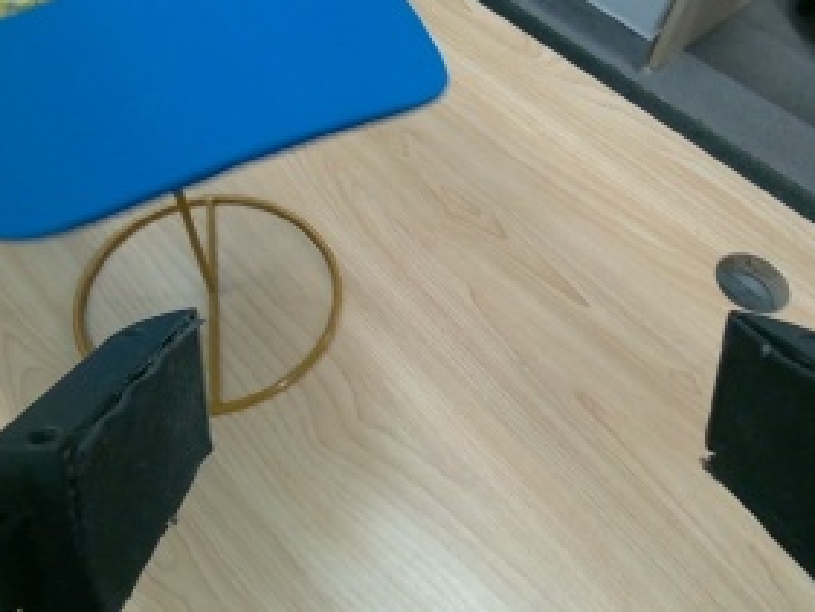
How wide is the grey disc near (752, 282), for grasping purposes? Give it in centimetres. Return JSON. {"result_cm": 4.6}
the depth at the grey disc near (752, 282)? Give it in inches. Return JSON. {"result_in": 16.6}
